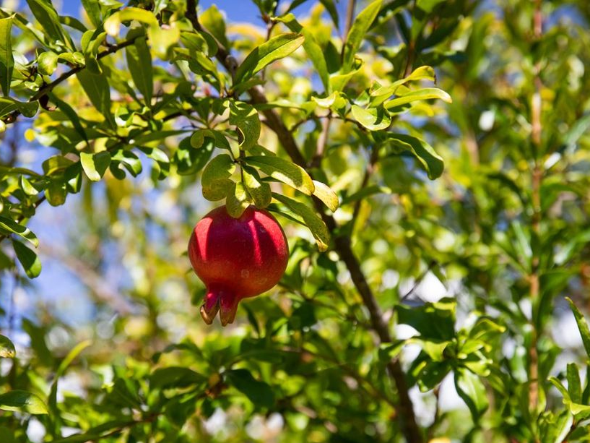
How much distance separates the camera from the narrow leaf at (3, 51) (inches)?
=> 21.6
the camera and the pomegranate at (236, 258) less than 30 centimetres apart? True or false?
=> False.
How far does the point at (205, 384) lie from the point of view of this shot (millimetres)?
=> 713
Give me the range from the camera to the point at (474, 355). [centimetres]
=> 68.5
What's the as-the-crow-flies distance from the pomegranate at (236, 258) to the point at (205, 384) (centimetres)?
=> 18.7
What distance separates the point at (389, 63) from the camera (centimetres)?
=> 76.2
